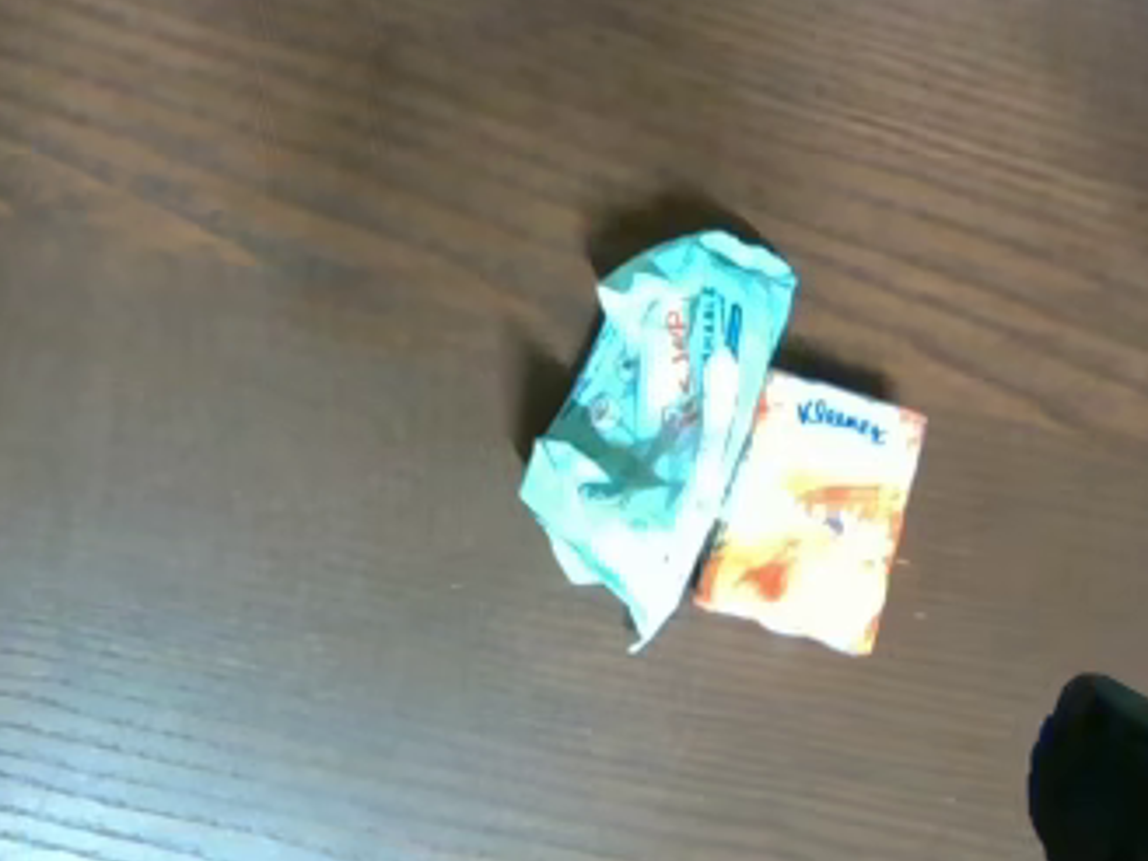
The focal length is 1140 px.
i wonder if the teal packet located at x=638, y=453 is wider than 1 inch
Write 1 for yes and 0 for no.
1
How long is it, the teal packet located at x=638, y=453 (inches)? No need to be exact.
My estimate is 4 inches.
